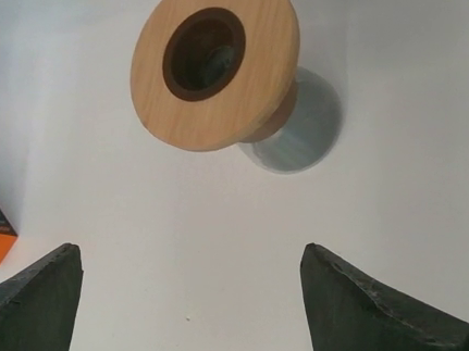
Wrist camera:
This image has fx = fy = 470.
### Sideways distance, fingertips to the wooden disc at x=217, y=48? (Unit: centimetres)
right by 1.5

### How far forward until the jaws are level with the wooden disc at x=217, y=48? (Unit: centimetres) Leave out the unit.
18.7

